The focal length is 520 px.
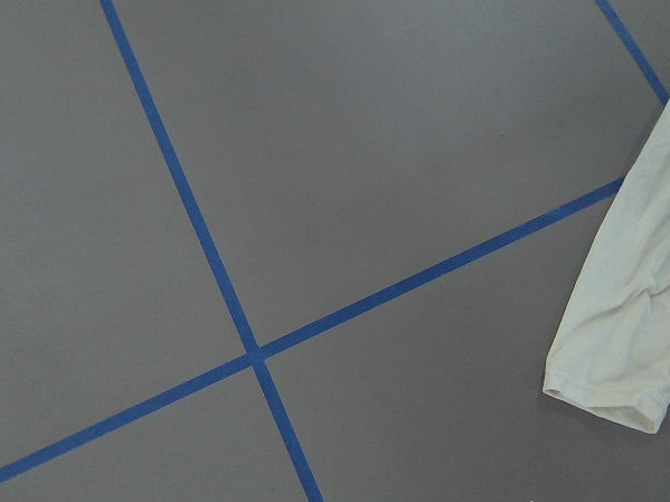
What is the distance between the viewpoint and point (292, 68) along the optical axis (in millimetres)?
451

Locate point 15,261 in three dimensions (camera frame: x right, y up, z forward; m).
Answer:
(-0.257, -0.008, 0.418)

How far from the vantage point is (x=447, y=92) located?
444 millimetres

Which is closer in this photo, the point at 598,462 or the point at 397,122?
the point at 598,462

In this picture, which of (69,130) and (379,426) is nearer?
(379,426)

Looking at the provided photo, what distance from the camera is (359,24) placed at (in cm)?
46.0

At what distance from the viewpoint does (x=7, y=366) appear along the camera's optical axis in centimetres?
40.1

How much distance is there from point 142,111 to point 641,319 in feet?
1.43

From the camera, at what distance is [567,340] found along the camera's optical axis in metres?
0.40

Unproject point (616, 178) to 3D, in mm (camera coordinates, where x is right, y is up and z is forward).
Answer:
(232, 60, 427)

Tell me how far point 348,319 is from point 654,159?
0.927 feet

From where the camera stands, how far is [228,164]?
0.43 meters

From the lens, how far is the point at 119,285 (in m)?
0.41

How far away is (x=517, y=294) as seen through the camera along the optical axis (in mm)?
407

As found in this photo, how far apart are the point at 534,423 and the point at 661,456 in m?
0.10

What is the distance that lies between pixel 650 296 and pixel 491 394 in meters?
0.15

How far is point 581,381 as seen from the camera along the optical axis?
387 mm

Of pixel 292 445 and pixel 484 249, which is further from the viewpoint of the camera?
pixel 484 249

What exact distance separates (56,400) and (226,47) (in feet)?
1.05

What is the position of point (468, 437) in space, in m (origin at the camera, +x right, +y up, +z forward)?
(0.099, -0.138, 0.385)

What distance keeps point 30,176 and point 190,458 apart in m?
0.27
